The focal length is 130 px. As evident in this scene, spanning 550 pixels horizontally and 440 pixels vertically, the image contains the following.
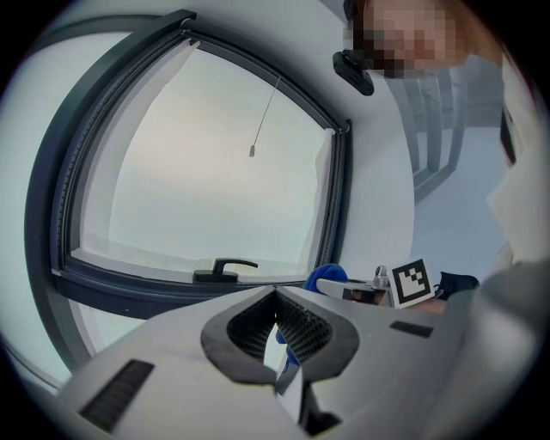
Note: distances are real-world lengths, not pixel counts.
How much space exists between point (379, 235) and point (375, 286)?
32.2 centimetres

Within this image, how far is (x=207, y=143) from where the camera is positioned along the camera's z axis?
11.66 inches

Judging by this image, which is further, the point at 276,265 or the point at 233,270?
the point at 276,265

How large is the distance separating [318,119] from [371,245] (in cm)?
59.1

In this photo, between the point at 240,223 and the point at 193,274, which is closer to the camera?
the point at 193,274

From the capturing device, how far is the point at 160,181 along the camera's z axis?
0.245 metres

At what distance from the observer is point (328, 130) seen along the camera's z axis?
1.715 feet

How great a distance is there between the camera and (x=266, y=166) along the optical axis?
40.1 centimetres

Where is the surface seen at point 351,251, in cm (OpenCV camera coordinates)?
(30.8, 11.9, 46.0)

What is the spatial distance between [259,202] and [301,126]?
0.388 m

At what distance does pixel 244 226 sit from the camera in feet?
1.232

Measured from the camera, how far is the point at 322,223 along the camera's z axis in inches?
20.72

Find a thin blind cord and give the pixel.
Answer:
[265, 112]

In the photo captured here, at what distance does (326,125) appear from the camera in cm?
52.0

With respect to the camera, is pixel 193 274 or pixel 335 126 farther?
pixel 335 126

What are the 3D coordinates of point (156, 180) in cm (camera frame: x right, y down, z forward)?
(-27.9, -9.7, 24.0)

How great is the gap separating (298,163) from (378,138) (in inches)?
15.83

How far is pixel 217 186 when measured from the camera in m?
0.325

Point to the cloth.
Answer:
[326, 276]
